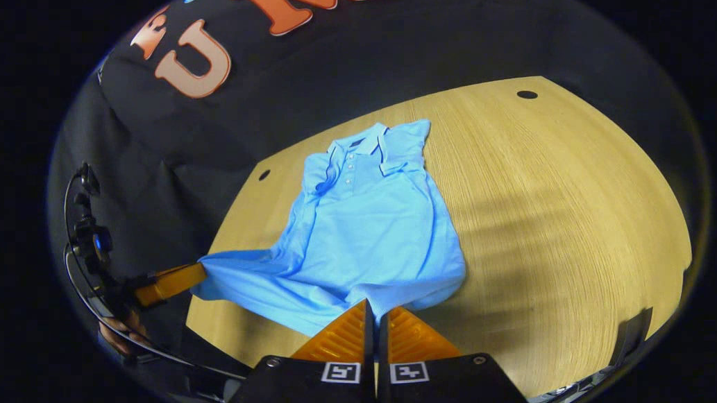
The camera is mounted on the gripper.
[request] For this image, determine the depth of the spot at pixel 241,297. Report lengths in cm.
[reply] 22.1
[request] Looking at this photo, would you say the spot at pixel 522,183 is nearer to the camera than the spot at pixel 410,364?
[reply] no
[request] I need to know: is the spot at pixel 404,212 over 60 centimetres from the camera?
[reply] no
